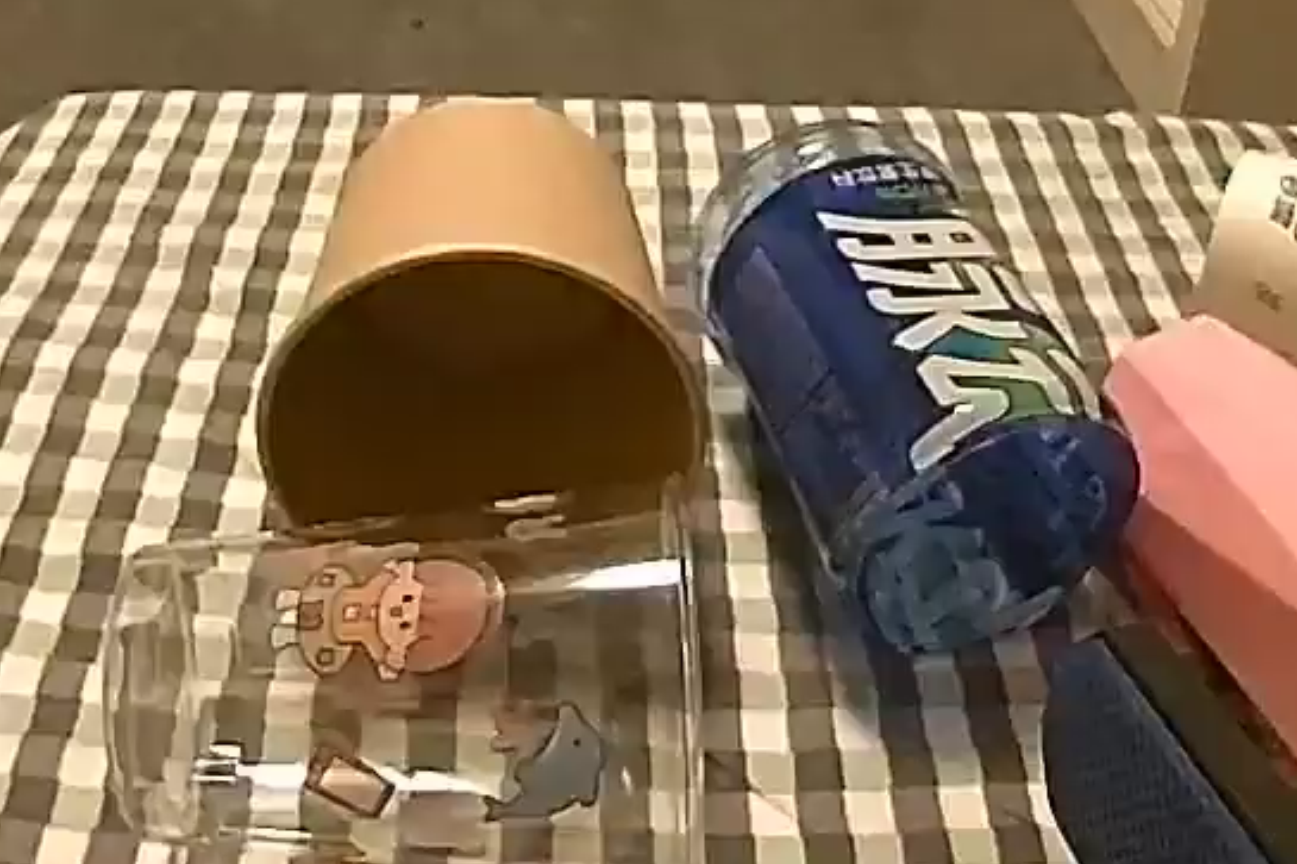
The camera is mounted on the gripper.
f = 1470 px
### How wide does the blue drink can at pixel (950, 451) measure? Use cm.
6.2 cm

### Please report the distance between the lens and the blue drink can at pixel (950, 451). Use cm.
25.5 cm

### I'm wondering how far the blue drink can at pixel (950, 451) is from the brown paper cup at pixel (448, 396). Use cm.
11.4 cm

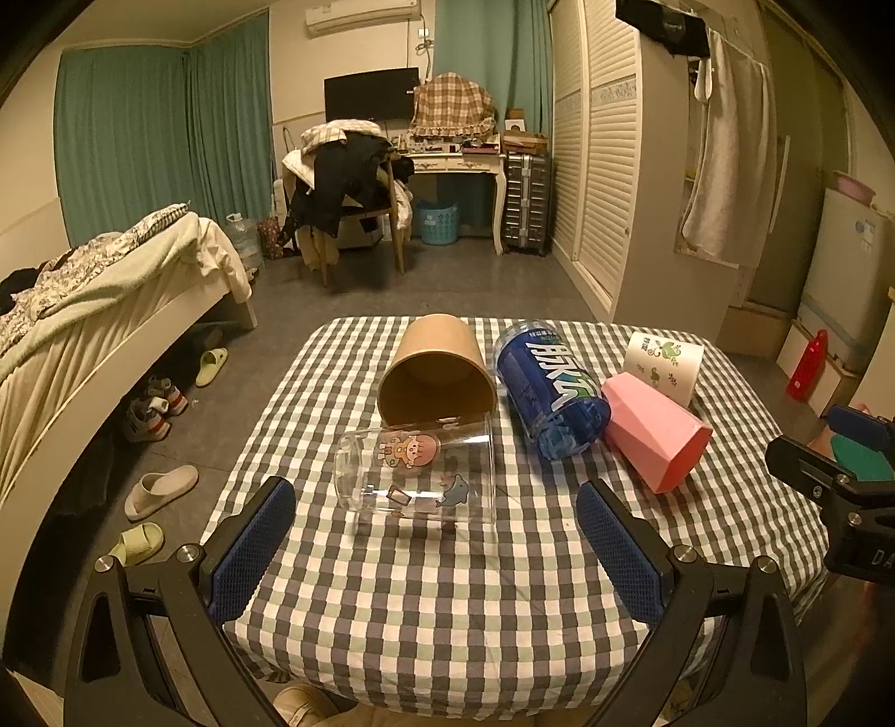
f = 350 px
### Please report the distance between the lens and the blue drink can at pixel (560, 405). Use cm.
22.3 cm

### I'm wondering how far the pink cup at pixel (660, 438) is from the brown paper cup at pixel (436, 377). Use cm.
19.5 cm

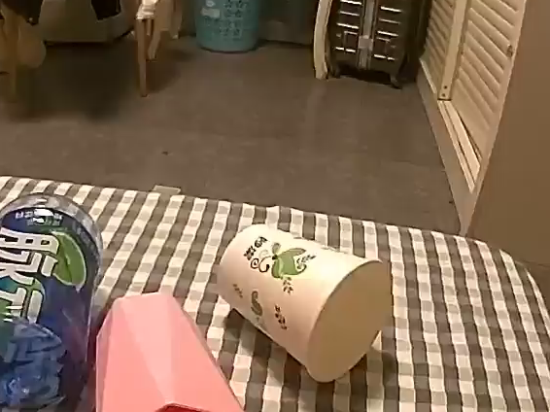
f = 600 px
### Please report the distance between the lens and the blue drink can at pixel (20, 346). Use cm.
27.2 cm

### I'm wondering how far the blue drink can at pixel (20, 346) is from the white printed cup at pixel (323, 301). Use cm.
14.7 cm

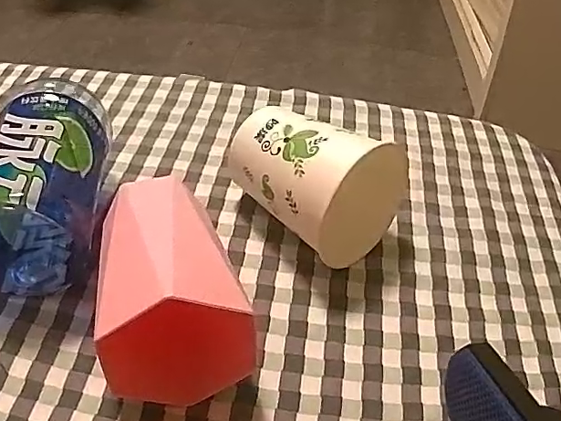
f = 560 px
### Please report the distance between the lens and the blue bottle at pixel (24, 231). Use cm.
24.5 cm

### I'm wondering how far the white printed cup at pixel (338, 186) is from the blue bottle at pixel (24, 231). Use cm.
14.6 cm

